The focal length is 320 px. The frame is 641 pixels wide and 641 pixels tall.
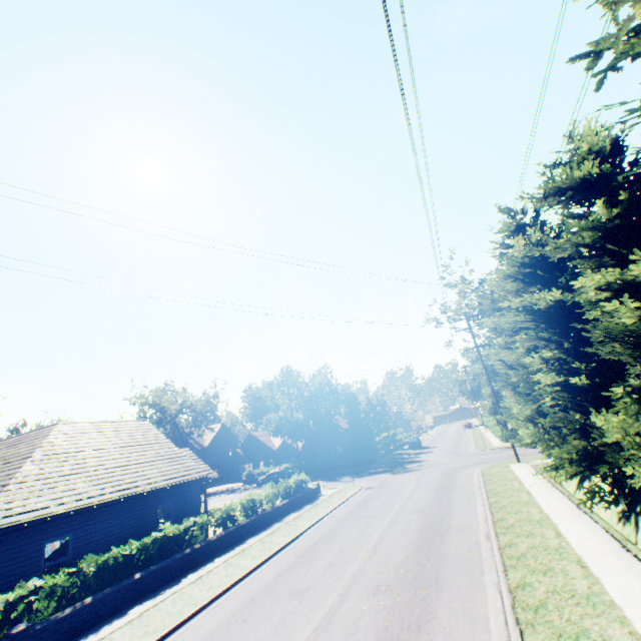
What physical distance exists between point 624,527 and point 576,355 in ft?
17.2

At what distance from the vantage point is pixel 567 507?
485 inches

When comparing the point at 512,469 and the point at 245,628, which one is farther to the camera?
the point at 512,469

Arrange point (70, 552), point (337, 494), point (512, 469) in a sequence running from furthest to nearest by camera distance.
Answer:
point (337, 494)
point (512, 469)
point (70, 552)

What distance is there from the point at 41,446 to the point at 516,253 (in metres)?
23.3

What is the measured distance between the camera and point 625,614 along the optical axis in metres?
6.14

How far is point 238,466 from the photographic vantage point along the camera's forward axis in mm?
60781

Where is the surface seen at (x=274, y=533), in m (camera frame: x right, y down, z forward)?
(-2.40, 11.23, 16.91)

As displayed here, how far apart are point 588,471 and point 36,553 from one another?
1972cm

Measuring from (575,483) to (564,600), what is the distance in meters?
9.88

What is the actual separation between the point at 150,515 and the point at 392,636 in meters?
13.9

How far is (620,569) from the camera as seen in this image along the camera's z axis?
25.0 ft

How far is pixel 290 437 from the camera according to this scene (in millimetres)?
46844

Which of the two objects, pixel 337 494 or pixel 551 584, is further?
pixel 337 494

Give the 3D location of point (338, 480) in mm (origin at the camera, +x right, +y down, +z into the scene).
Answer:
(1796, 16371, 32844)

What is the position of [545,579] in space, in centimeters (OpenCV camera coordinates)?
(548, 631, 781)

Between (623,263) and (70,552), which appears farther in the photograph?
(70,552)

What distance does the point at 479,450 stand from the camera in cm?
3403

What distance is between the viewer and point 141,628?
9375 mm

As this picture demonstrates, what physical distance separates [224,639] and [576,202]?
14.0m

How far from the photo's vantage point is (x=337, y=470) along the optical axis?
41562 millimetres

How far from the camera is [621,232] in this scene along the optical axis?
6719mm

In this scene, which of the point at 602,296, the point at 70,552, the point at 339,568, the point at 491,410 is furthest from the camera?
the point at 491,410
